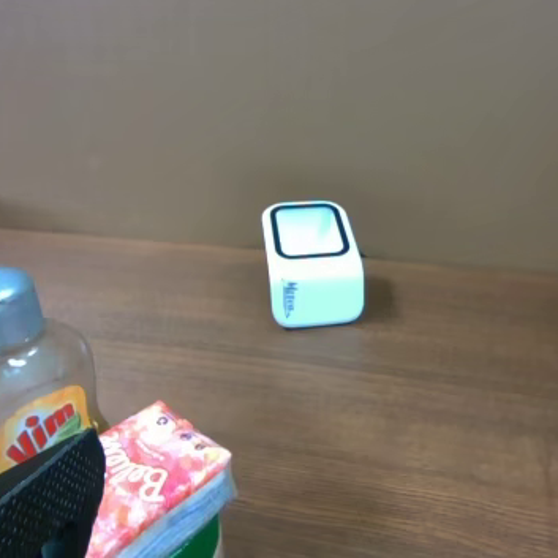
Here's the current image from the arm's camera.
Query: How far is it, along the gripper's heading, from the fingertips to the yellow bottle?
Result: 10.3 cm
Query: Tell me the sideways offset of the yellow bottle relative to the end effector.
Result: left 14.2 cm
